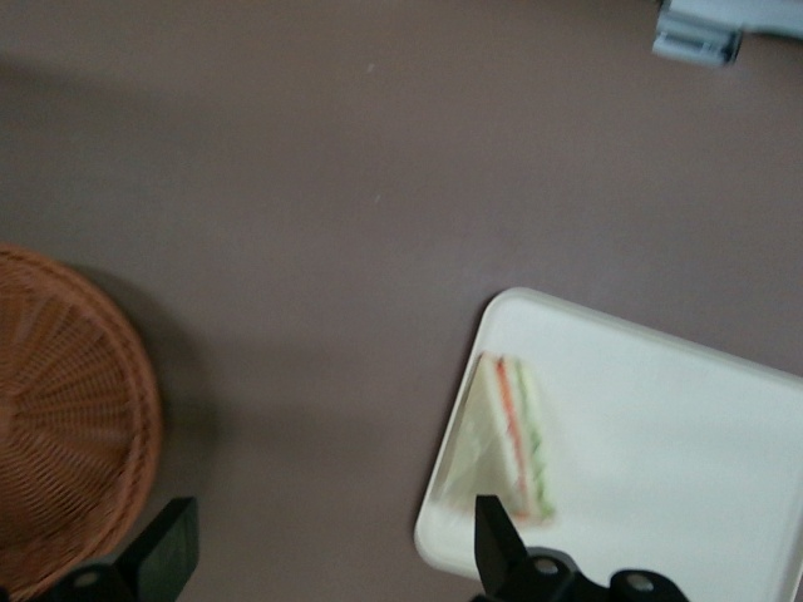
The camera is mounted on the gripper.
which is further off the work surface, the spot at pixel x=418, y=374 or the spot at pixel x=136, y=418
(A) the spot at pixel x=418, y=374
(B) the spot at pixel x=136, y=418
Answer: (B) the spot at pixel x=136, y=418
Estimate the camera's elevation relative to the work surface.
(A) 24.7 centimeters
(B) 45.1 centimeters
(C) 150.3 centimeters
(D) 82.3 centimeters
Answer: (B) 45.1 centimeters
